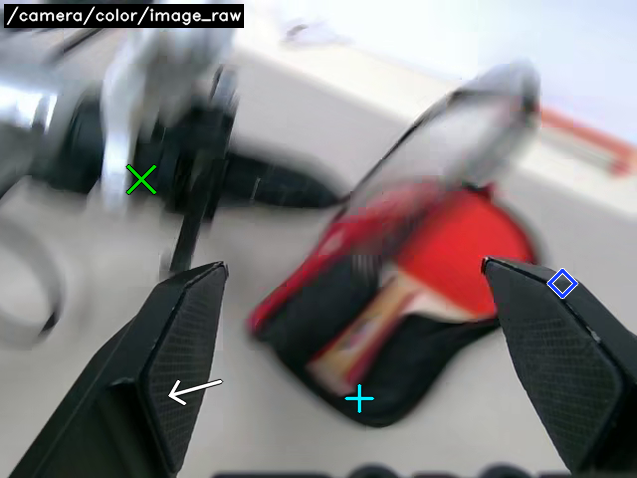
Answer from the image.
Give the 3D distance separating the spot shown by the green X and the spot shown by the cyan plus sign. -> 6.9 inches
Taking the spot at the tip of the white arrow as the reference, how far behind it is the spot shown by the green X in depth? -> 4.8 inches
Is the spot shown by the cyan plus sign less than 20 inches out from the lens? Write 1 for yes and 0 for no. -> 1
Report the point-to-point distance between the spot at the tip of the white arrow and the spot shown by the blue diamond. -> 3.1 inches
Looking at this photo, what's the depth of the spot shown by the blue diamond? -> 3.1 inches
